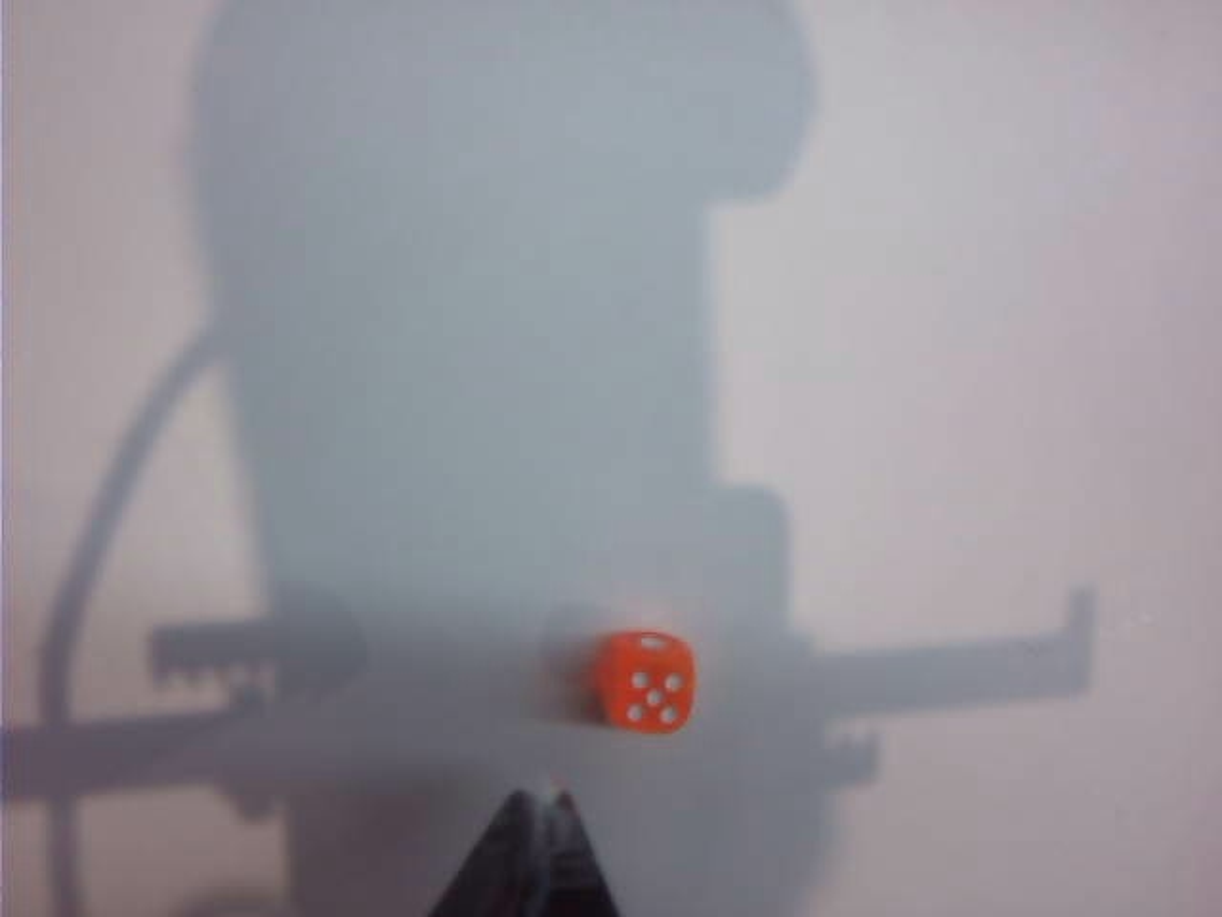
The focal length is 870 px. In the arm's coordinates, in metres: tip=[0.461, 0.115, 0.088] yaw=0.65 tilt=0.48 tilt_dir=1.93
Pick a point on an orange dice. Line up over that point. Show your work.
Orange dice: at (646, 667)
Where the gripper would land: (529, 669)
Error right in the picture ≈ 0.017 m
Error up in the picture ≈ 0.003 m
Picture right, in the arm's axes = (cos(yaw), sin(yaw)) = (cos(0.65), sin(0.65)) = (0.796, 0.605)
Picture up, in the arm's axes = (-sin(yaw), cos(yaw)) = (-0.605, 0.796)
Move = error right × picture right + error up × picture up = 0.017 × (0.796, 0.605) + 0.003 × (-0.605, 0.796) = (0.012, 0.013) m
Target = tip + move = (0.461, 0.115) + (0.012, 0.013) = (0.473, 0.128) m
Distance to move = √(0.012² + 0.013²) = 0.018 m
Lined up to begin with (within 0.02 m)? 0.018 < 0.02, so yes
